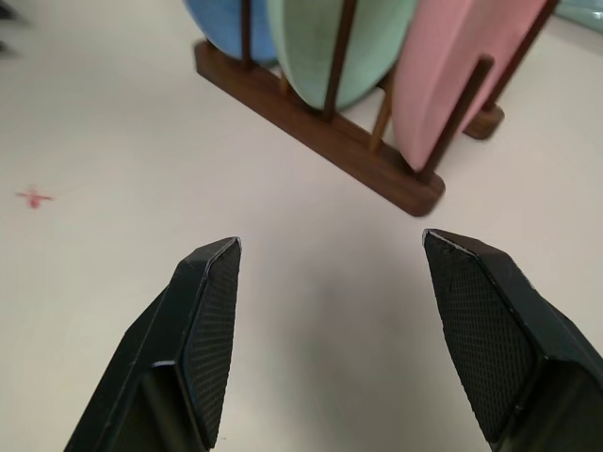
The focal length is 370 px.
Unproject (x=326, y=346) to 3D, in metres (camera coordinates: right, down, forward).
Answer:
(0.014, 0.056, 0.174)

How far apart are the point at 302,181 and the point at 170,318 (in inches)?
7.31

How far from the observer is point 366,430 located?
0.156 metres

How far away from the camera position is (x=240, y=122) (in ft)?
0.883

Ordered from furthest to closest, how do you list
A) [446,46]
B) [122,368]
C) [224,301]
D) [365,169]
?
1. [365,169]
2. [446,46]
3. [224,301]
4. [122,368]

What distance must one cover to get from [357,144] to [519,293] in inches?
7.20

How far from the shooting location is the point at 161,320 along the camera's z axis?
66mm

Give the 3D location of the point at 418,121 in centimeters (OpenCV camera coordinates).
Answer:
(5.5, -4.7, 16.8)

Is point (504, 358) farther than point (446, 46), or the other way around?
point (446, 46)

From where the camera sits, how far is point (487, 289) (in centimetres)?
7.1

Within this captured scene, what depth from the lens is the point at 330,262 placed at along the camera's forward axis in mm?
205

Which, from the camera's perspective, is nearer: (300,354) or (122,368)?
(122,368)

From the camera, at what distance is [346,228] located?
0.736 feet

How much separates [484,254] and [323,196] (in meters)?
0.165

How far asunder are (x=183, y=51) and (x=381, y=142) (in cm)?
19.7

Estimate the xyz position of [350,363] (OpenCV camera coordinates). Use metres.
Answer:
(0.025, 0.063, 0.170)

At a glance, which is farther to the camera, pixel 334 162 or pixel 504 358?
pixel 334 162

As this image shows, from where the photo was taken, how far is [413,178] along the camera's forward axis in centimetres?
22.4

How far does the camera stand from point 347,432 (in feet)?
0.512

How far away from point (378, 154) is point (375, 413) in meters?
0.146

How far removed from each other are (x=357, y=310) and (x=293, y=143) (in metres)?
0.131

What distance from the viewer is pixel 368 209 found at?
23.6 cm

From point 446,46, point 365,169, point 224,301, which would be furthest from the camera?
point 365,169
